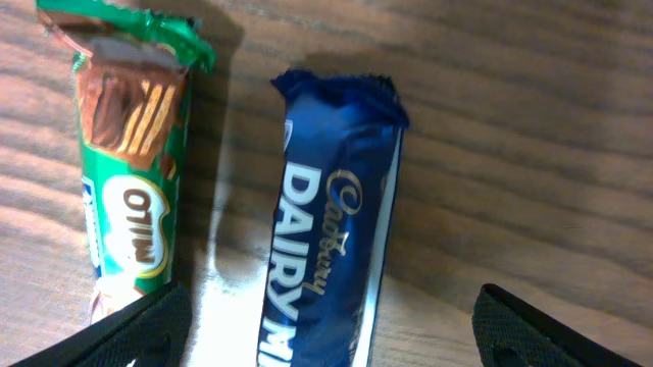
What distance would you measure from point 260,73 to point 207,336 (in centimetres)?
9.3

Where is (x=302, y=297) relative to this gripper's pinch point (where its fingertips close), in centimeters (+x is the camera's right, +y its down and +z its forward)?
(-0.6, -0.5, -1.1)

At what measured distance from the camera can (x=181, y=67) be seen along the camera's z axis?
82mm

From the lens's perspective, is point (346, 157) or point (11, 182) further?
point (11, 182)

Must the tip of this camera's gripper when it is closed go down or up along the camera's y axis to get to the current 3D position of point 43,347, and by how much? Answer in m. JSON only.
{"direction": "down", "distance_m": 0.027}

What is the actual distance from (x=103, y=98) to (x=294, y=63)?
0.050 meters

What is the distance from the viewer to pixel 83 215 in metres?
0.112

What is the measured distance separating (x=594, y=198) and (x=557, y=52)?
4.6 cm

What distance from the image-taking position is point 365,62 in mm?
97

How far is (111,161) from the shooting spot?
0.078m

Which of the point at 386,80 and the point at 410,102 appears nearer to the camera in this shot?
the point at 386,80

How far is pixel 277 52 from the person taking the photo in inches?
3.85

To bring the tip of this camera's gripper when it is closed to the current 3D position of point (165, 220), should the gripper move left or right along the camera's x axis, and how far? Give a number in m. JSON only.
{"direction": "left", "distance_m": 0.042}

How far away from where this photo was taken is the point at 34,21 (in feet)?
0.329

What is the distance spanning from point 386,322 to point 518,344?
47 mm

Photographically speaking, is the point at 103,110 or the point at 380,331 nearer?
the point at 103,110

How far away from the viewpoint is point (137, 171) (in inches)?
3.14

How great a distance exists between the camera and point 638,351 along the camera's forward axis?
110mm

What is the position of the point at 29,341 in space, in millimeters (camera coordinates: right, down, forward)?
(-112, 59, 123)

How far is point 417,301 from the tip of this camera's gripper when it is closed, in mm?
35

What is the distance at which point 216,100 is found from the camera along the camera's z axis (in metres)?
0.101

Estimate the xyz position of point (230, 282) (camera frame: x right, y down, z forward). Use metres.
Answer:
(-0.034, 0.034, 0.113)

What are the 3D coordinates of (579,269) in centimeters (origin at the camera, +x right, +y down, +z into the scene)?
(8.0, 2.8, 10.6)

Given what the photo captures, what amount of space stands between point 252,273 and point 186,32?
76 millimetres

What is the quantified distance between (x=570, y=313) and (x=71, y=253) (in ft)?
0.562
